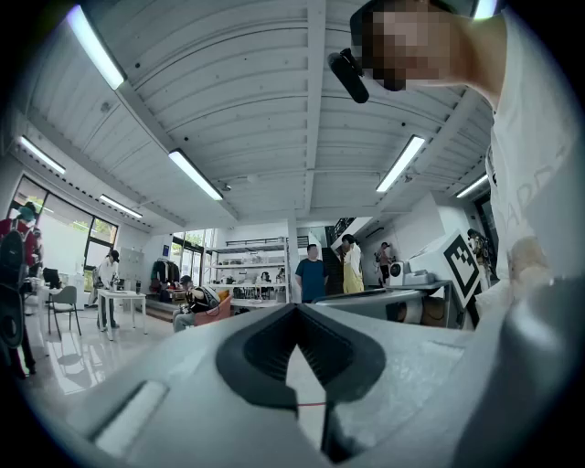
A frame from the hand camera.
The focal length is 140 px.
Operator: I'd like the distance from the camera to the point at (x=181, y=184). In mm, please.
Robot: Approximately 2153 millimetres.
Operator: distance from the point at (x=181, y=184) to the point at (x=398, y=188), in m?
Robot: roughly 4.556 metres
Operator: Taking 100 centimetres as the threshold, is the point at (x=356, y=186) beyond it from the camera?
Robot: Yes
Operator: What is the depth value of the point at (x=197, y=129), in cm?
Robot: Close to 127.7 centimetres.
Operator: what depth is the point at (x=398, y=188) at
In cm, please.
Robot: Estimated at 258.6 centimetres.
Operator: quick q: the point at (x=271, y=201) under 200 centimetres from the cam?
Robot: No
